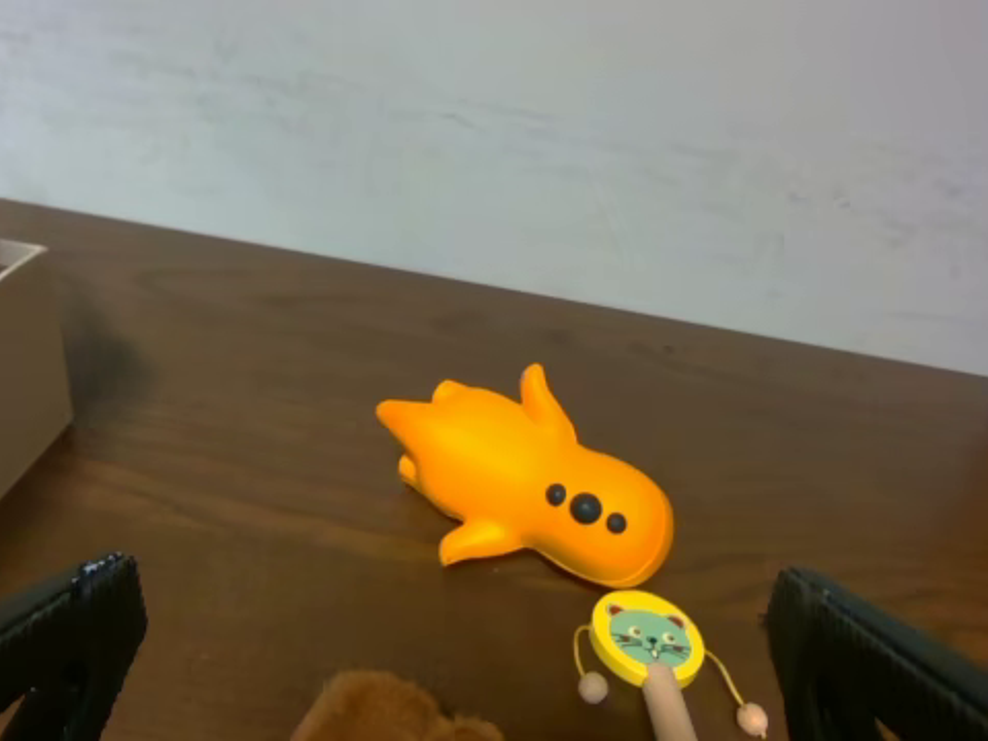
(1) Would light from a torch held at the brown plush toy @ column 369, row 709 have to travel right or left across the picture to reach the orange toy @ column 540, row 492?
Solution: right
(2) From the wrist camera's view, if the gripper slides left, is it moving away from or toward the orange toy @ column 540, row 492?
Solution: away from
